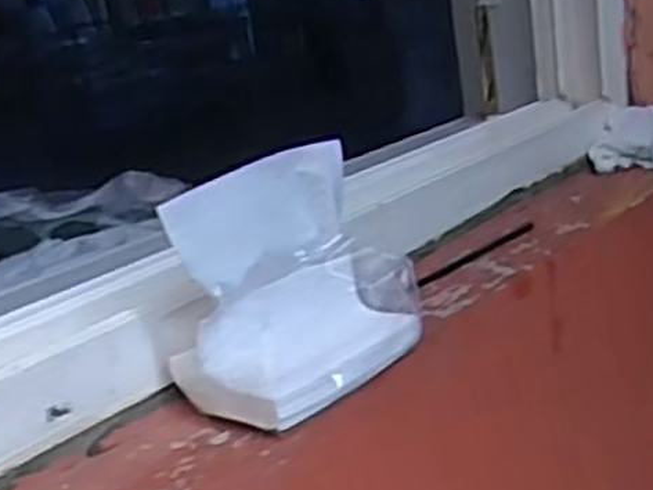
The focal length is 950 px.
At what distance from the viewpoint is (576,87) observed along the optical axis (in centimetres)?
101.5

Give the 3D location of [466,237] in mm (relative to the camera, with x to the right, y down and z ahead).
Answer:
(119, -6, 791)

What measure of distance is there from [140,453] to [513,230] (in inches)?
15.58

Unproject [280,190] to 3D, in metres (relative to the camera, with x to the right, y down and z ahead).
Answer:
(-0.024, -0.031, 0.565)

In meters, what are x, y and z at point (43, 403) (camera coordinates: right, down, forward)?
(-0.143, 0.083, 0.517)

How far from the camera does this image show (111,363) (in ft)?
1.793

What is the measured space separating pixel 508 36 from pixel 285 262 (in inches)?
24.61

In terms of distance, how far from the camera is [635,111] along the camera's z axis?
39.23 inches

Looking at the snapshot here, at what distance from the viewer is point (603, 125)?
3.201 feet

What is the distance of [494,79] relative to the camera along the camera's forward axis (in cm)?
115.1

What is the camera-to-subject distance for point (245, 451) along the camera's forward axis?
20.07 inches

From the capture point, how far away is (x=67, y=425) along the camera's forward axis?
527mm

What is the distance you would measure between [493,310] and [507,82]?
49.7 cm

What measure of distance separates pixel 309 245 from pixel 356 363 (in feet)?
0.254

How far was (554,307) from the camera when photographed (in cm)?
75.4

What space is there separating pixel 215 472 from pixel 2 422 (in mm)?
105

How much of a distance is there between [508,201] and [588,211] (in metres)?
0.073

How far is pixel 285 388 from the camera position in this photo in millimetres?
513
